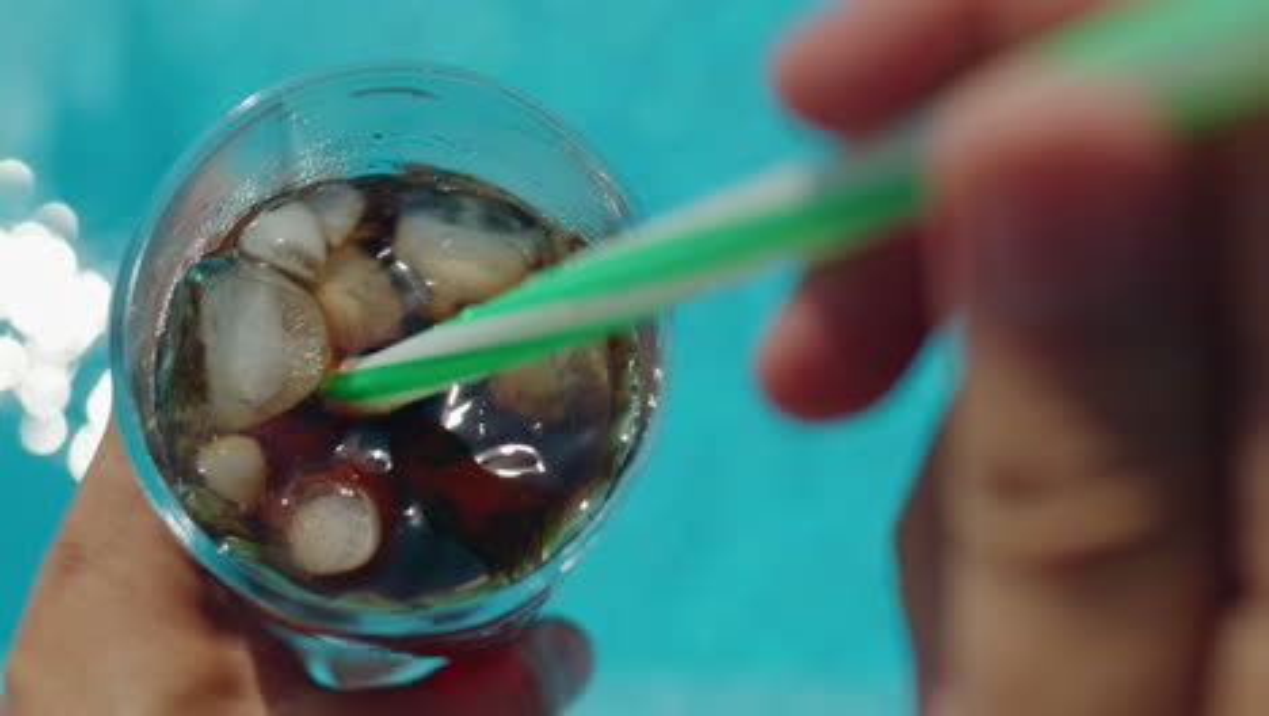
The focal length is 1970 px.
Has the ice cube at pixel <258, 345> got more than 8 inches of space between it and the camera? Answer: Yep.
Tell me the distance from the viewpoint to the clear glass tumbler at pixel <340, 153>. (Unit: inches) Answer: 12.1
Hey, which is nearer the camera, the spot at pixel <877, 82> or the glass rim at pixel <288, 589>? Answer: spot at pixel <877, 82>
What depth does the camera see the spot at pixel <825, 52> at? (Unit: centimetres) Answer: 20.7
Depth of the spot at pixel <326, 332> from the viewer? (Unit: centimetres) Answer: 28.5
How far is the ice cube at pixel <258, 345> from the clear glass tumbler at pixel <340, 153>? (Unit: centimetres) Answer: 4.2
